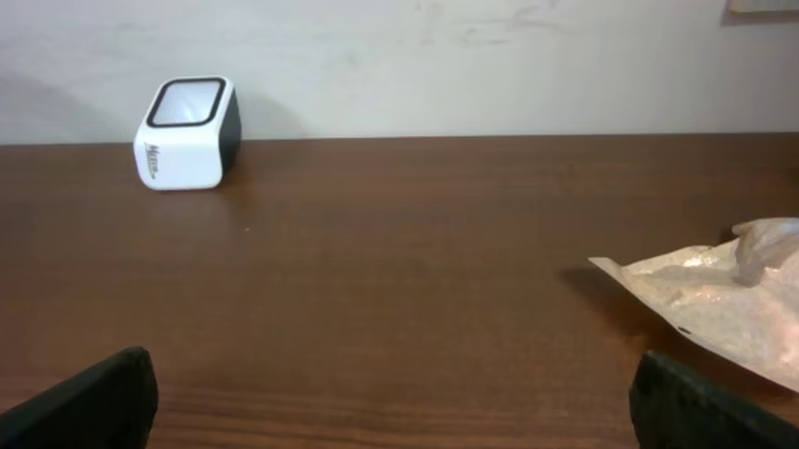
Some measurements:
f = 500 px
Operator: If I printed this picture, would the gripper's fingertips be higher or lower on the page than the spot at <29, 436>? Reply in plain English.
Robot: The gripper's fingertips are higher in the picture.
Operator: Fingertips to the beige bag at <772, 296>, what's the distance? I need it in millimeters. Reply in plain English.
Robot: Straight-line range from the fingertips to the beige bag at <772, 296>: 309 millimeters.
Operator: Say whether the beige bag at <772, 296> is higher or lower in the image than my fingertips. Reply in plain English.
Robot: The beige bag at <772, 296> is higher in the image.
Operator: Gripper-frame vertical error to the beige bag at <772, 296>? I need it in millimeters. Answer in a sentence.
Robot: The gripper's vertical error to the beige bag at <772, 296>, expressed in its own frame, is 110 millimeters down.
